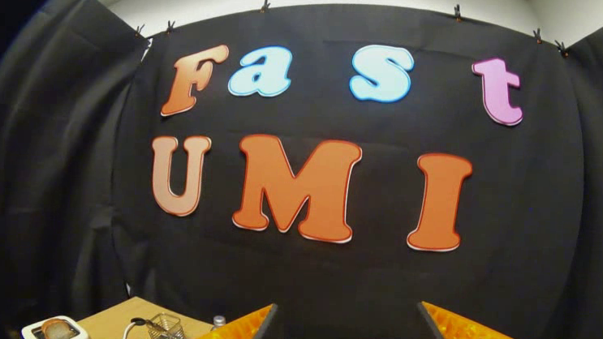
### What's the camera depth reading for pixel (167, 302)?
Roughly 91.9 cm

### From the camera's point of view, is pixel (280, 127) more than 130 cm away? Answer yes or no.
No

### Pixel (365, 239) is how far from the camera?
Roughly 68.1 cm

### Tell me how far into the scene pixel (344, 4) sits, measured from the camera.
Roughly 80.0 cm

